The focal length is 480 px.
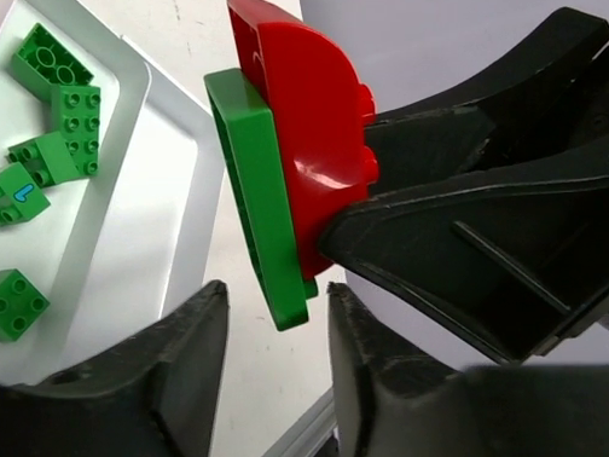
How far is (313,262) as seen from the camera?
0.392 ft

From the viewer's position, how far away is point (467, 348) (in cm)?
72.9

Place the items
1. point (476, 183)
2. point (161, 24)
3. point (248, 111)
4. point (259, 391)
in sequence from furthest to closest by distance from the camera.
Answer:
point (259, 391) → point (161, 24) → point (476, 183) → point (248, 111)

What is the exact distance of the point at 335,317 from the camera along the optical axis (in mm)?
117

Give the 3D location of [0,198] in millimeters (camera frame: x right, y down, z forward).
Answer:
(-179, -17, 274)

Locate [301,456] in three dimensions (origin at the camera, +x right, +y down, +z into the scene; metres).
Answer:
(-0.004, 0.275, 0.564)

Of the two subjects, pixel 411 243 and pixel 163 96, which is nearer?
pixel 411 243

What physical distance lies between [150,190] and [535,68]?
32.7cm

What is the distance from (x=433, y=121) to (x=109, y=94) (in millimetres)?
309

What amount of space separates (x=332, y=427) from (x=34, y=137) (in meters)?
0.52

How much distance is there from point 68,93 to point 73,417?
311mm

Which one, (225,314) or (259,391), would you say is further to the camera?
(259,391)

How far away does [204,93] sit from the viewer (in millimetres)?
489

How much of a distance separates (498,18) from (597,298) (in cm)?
60.5

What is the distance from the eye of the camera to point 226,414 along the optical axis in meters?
0.46

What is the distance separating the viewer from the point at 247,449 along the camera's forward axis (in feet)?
1.59

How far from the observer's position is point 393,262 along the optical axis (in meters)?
0.12

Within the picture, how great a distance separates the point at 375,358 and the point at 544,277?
83 millimetres

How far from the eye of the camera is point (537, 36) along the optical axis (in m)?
0.17

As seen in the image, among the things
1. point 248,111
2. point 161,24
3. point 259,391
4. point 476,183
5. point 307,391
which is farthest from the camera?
point 307,391

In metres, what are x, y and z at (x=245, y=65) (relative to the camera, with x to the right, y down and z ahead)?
(-0.013, -0.037, 0.107)

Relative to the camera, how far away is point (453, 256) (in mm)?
128
